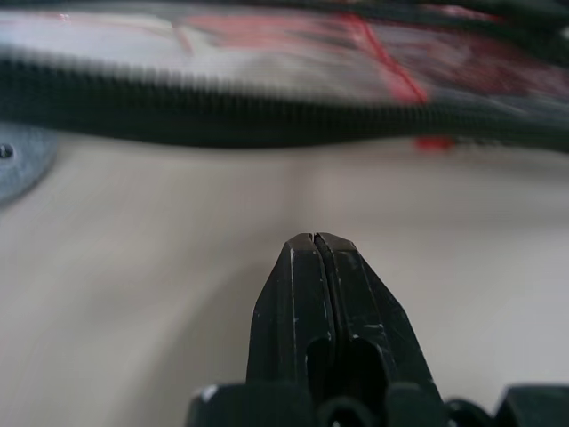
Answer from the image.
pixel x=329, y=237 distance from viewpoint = 8.4 centimetres
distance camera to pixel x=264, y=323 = 6.5 centimetres
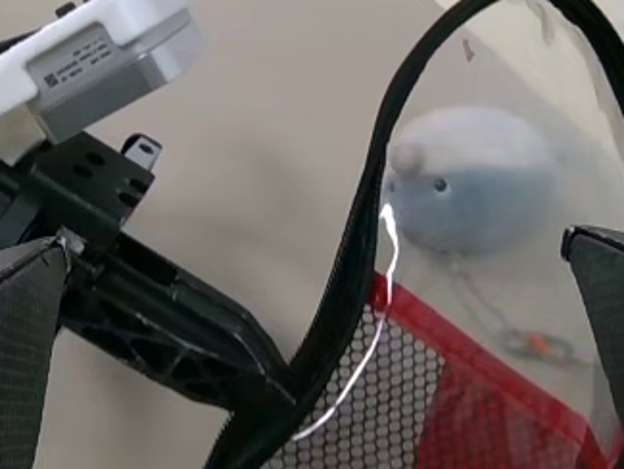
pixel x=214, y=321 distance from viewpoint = 21.7 centimetres
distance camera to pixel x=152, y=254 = 22.1 centimetres
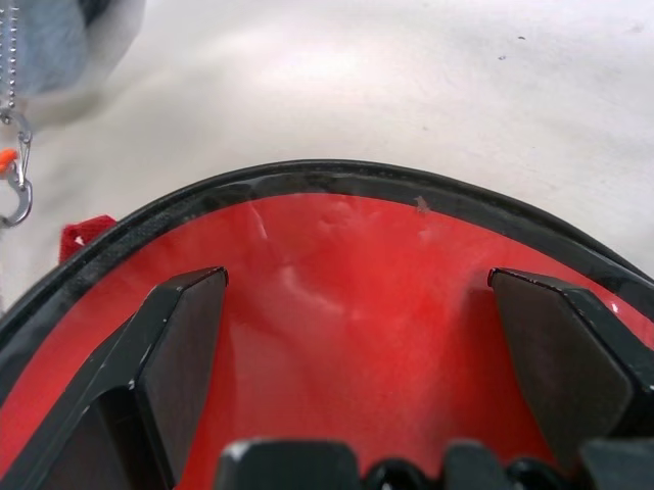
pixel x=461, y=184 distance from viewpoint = 12.1 centimetres
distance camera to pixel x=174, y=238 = 12.0 centimetres
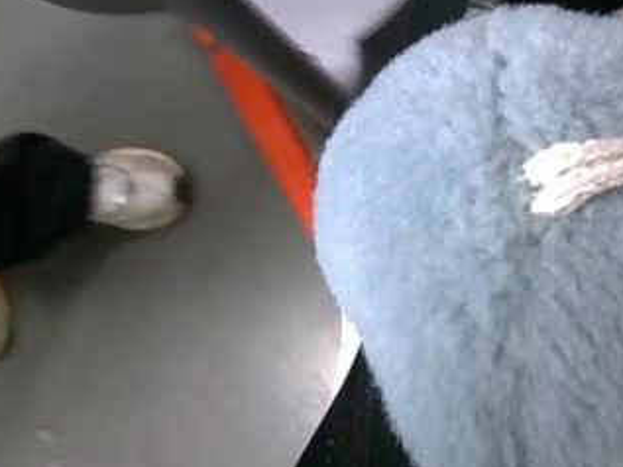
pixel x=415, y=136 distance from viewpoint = 6.6 centimetres
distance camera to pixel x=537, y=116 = 6.4 centimetres
